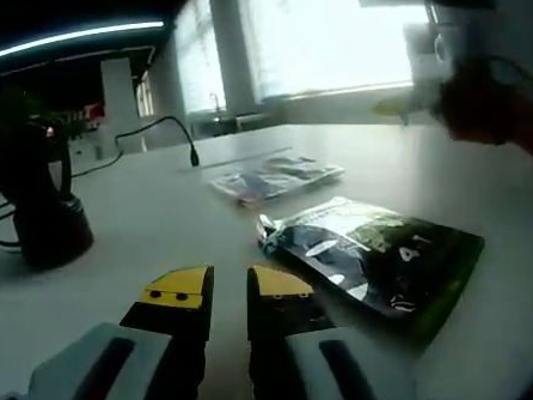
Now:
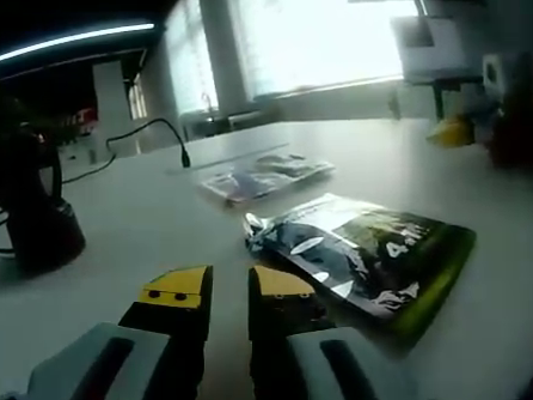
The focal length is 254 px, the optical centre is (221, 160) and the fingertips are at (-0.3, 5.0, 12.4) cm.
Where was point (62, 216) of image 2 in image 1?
[71, 211]
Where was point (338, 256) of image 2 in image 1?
[351, 259]
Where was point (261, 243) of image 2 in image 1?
[274, 245]
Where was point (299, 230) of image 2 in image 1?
[311, 233]
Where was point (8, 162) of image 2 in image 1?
[18, 153]
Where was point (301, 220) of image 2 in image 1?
[314, 223]
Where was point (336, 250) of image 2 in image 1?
[349, 254]
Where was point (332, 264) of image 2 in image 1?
[346, 267]
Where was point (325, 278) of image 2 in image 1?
[341, 280]
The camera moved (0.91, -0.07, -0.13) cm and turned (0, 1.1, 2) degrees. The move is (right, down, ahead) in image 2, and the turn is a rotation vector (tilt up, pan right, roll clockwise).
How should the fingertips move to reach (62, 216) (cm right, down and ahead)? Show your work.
In image 1: (71, 211)
Lens distortion: too large to triangulate
Estimated depth ≈ 22.9 cm
Right of the camera ≈ -17.1 cm
Down from the camera ≈ 6.0 cm
From the fingertips = (right, down, depth) - fingertips = (-17.1, 6.0, 22.9) - (-0.3, 5.0, 12.4) = (-16.8, 1.0, 10.5) cm
Between the fingers? no
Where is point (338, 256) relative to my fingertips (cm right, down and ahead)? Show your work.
In image 1: (351, 259)
Lens distortion: too large to triangulate
Estimated depth ≈ 14.5 cm
Right of the camera ≈ 7.7 cm
Down from the camera ≈ 6.3 cm
From the fingertips = (right, down, depth) - fingertips = (7.7, 6.3, 14.5) - (-0.3, 5.0, 12.4) = (8.0, 1.3, 2.1) cm
Between the fingers? no
